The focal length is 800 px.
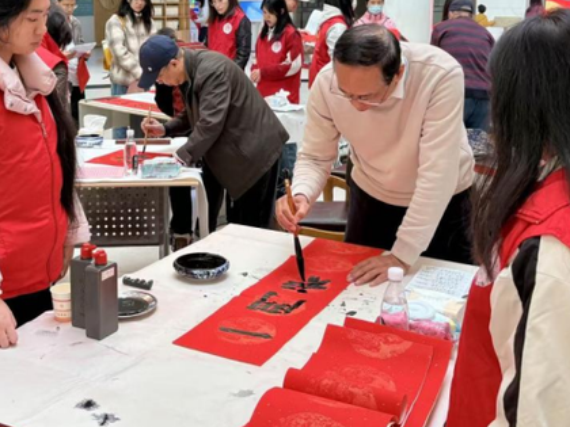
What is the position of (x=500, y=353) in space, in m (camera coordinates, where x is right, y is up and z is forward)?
(0.30, -0.20, 1.18)

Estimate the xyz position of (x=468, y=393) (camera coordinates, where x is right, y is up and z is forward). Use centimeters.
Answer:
(29, -29, 134)

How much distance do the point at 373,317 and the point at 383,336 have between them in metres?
0.25

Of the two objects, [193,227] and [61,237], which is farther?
[193,227]

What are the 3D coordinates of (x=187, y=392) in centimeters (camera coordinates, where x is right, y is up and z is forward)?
(-20, -36, 160)

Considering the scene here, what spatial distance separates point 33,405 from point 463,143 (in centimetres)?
164

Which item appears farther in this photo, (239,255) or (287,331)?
(239,255)

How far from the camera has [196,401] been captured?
5.15 ft

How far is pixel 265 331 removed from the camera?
1.92 metres

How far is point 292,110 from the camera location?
5.74 meters

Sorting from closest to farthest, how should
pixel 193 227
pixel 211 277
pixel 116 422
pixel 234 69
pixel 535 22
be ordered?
pixel 535 22
pixel 116 422
pixel 211 277
pixel 234 69
pixel 193 227

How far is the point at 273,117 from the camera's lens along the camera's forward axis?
3946 mm

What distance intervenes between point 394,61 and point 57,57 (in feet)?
3.13

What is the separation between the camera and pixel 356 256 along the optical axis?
98.6 inches

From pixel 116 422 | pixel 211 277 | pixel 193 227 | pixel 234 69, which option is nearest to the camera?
pixel 116 422

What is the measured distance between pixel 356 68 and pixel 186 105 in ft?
5.86

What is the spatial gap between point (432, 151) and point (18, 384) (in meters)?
1.38

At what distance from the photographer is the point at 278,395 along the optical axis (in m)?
1.45

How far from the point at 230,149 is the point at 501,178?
8.72 ft

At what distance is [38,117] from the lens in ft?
6.32

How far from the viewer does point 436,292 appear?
2.13 metres

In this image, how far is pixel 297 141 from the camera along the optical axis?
5.58 metres
